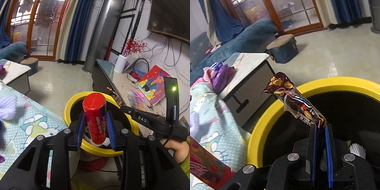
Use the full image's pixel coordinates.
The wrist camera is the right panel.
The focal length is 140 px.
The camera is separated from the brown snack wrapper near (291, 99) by 5.2 inches.
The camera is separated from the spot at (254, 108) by 37.0 inches.
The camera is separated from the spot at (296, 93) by 5.3 inches.
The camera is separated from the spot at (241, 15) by 96.1 inches.
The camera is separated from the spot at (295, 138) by 12.0 inches.
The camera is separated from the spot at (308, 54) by 61.1 inches.
